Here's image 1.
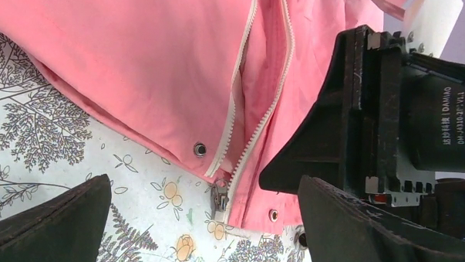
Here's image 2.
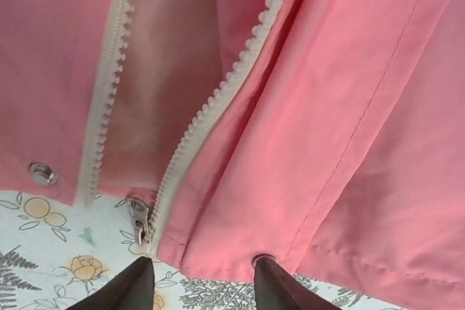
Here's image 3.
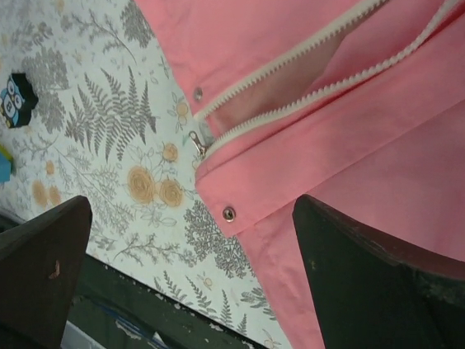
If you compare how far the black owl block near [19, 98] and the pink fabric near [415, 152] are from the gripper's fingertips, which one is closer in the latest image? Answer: The pink fabric
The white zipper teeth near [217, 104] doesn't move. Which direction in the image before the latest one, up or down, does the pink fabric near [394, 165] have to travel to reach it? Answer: Up
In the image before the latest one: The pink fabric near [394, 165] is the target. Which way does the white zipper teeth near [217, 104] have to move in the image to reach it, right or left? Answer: Right
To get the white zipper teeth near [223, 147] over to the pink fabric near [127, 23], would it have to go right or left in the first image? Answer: Left
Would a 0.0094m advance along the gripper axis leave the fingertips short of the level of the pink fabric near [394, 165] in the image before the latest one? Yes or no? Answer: Yes
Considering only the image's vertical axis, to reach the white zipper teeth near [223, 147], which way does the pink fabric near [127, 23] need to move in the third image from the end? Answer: Down
